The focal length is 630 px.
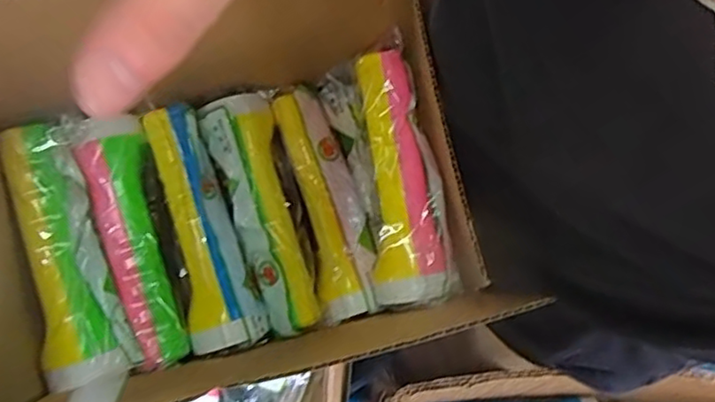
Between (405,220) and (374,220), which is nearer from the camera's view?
(405,220)

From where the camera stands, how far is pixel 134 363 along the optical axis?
385 millimetres

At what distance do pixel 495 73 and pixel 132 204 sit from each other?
0.817 ft

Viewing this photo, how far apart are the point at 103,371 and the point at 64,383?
0.077 ft

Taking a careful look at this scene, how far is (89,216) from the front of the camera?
38.8cm

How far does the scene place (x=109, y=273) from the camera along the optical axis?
390 mm

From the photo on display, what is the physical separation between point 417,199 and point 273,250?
0.325 feet

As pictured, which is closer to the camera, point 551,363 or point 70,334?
point 70,334

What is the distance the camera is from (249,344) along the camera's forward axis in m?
0.403

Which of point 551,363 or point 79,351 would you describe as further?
point 551,363

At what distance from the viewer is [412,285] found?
0.388 m

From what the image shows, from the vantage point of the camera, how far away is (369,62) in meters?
0.401

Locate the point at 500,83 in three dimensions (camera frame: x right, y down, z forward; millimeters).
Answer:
(61, -50, 269)

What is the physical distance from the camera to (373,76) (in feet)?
1.306

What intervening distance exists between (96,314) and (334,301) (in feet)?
0.488

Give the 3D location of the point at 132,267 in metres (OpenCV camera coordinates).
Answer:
(-0.141, 0.042, 0.393)

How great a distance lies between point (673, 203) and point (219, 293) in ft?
0.918

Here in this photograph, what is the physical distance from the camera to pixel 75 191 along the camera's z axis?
0.384 m

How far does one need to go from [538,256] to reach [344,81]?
193 millimetres

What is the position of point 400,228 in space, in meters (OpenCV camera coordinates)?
(0.027, 0.017, 0.394)

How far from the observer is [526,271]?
1.208ft
